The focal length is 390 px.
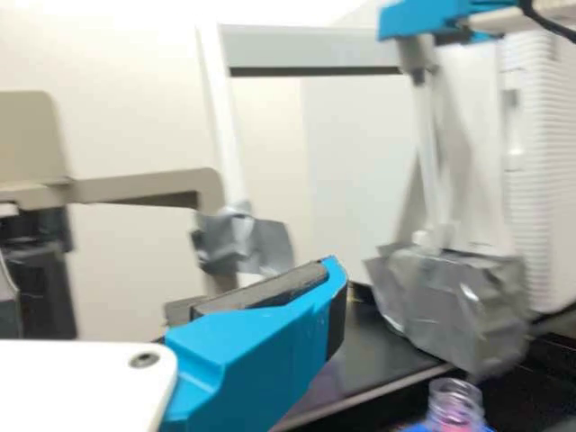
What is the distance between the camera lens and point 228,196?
34.5 cm

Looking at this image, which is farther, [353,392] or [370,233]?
[370,233]

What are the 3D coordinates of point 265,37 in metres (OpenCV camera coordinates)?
(-0.024, -0.183, 0.404)

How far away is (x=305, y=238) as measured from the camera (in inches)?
46.38

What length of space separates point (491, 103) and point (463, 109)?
0.119 ft

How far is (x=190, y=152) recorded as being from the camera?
1.086 meters

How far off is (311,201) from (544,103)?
1.317 ft

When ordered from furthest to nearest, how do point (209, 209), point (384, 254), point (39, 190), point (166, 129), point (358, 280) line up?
point (166, 129) → point (358, 280) → point (384, 254) → point (209, 209) → point (39, 190)

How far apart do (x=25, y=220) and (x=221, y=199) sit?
0.143 m

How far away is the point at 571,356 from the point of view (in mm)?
644

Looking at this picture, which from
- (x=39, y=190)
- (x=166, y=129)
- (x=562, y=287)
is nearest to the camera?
(x=39, y=190)

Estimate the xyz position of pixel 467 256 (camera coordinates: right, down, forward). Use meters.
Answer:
(0.200, 0.045, 0.440)

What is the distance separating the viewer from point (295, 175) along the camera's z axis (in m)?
1.226

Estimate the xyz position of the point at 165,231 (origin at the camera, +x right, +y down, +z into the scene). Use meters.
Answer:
(-0.348, 0.044, 1.114)

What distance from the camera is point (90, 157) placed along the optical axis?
3.279ft

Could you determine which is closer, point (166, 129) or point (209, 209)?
point (209, 209)

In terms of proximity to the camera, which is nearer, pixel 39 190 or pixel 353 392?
pixel 39 190

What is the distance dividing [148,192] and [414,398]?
344 millimetres

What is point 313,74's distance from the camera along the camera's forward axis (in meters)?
0.428

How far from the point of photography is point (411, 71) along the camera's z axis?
46.3 cm

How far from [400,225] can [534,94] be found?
9.07 inches

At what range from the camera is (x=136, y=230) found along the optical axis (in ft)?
3.573

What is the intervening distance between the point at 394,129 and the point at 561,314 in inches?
13.86
